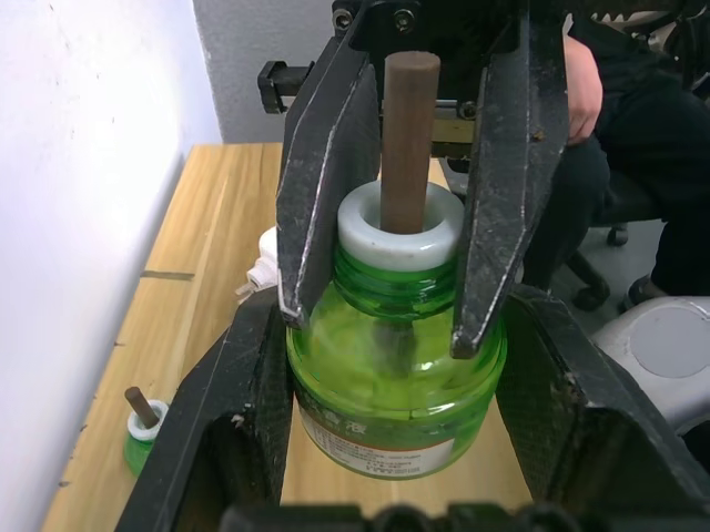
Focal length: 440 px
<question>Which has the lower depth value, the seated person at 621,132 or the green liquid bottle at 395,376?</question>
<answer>Of the seated person at 621,132 and the green liquid bottle at 395,376, the camera is closer to the green liquid bottle.</answer>
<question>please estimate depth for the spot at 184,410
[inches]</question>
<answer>From the viewpoint of this photo, the spot at 184,410 is 2.4 inches away.</answer>
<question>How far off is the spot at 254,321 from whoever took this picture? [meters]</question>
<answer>Relative to the camera, the spot at 254,321 sits at a depth of 0.072 meters.</answer>
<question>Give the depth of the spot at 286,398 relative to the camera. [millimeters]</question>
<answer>The spot at 286,398 is at a depth of 77 millimeters.</answer>
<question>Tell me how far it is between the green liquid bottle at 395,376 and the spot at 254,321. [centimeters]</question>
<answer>The actual distance between the green liquid bottle at 395,376 and the spot at 254,321 is close to 2.5 centimeters.</answer>
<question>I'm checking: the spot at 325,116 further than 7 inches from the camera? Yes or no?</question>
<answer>No.</answer>
